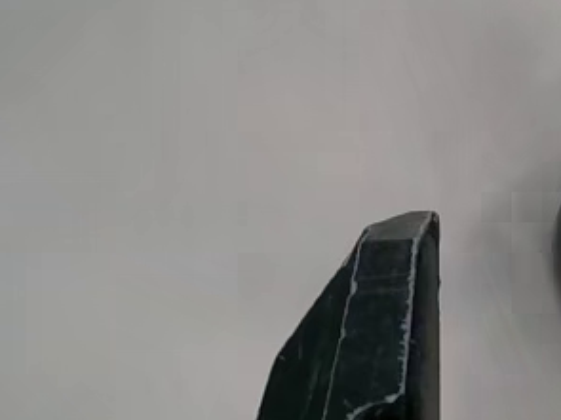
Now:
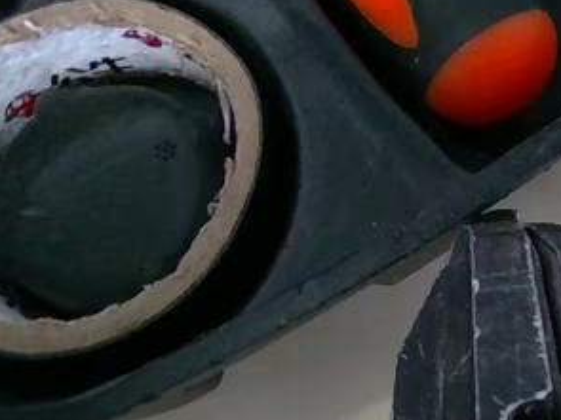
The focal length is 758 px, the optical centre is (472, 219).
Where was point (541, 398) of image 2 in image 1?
on the gripper
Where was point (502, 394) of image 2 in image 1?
on the gripper
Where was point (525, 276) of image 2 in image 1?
on the gripper
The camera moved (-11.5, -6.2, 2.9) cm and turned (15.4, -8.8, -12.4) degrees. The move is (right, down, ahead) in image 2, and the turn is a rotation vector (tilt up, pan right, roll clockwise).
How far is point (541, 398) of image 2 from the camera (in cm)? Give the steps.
Same point in image 1: it moves with the camera, so can't triangulate
Depth ≈ 6.7 cm
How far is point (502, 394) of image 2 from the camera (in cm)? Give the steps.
Same point in image 1: it moves with the camera, so can't triangulate
Depth ≈ 6.6 cm
